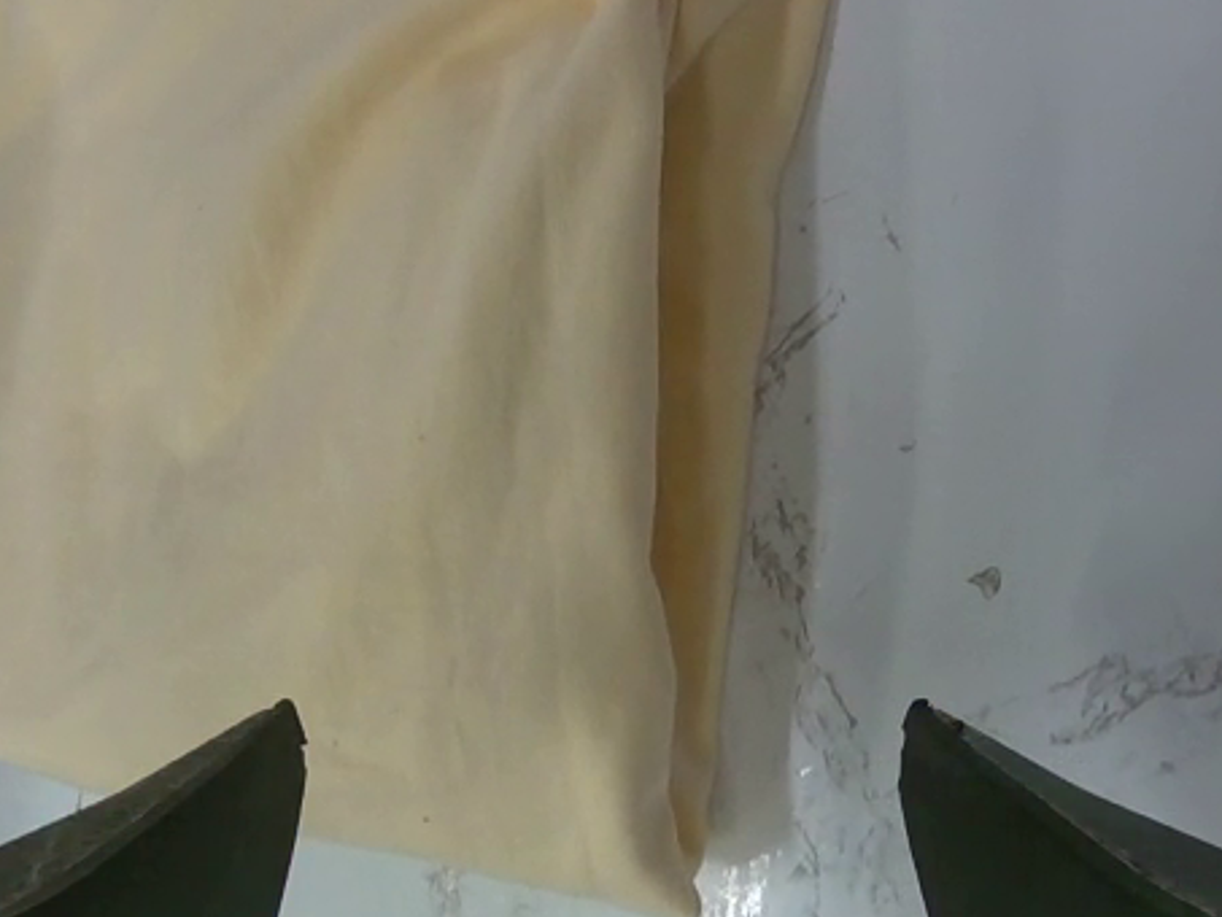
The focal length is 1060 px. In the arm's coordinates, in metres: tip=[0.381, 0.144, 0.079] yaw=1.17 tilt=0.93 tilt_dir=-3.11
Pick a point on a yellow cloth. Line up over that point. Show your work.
Yellow cloth: at (338, 316)
Where the gripper would land: (766, 682)
Gap right in the image ≈ -0.073 m
Gap up in the image ≈ 0.071 m
Image right, in the arm's axes = (cos(yaw), sin(yaw)) = (cos(1.17), sin(1.17)) = (0.390, 0.921)
Image up, in the arm's axes = (-sin(yaw), cos(yaw)) = (-0.921, 0.390)
Move = gap right · image right + gap up · image up = -0.073 · (0.390, 0.921) + 0.071 · (-0.921, 0.390) = (-0.094, -0.040) m
Goal = tip + move = (0.381, 0.144) + (-0.094, -0.040) = (0.287, 0.104) m
Distance to move = √((-0.094)² + (-0.040)²) = 0.102 m
Lined up to begin with (within 0.02 m)? 0.102 ≥ 0.02, so no
